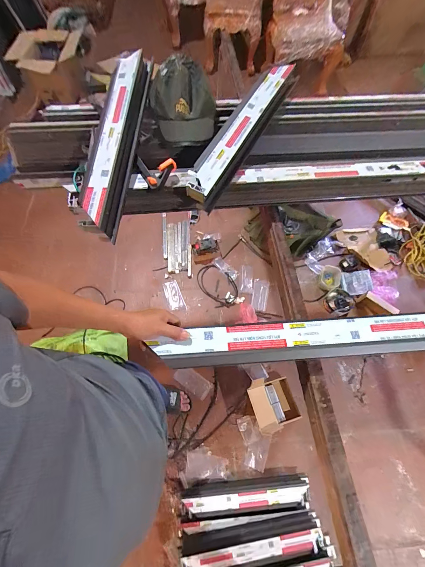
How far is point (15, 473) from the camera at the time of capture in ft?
0.658

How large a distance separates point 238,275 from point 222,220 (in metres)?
0.397

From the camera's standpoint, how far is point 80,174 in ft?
2.179

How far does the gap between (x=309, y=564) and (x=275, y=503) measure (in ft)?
0.641

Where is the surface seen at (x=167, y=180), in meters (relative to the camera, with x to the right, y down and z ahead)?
(-0.115, -0.261, 0.676)

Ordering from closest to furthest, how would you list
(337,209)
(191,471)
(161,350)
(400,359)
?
(161,350) < (191,471) < (400,359) < (337,209)

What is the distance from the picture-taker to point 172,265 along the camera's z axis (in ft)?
5.209

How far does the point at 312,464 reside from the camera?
1.197m

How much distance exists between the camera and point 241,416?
1257 millimetres

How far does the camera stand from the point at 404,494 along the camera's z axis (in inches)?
45.52

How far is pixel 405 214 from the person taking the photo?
5.887 ft

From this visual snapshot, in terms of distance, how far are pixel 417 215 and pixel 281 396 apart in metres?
1.524

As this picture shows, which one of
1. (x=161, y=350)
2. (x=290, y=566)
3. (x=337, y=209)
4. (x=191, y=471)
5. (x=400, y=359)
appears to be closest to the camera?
(x=161, y=350)

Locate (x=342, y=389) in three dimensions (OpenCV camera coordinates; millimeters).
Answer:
(649, 528, 1327)

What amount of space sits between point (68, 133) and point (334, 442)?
962 mm

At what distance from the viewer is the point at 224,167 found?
2.102ft

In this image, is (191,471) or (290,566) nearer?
(290,566)

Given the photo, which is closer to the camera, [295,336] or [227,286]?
[295,336]

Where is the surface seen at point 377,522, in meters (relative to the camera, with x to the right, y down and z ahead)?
(0.684, 0.989, 1.100)

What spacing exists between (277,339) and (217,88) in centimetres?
159.7

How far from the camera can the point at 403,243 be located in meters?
1.699

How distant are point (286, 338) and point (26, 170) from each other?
2.561 feet

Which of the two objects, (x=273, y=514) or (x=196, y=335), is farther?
(x=273, y=514)
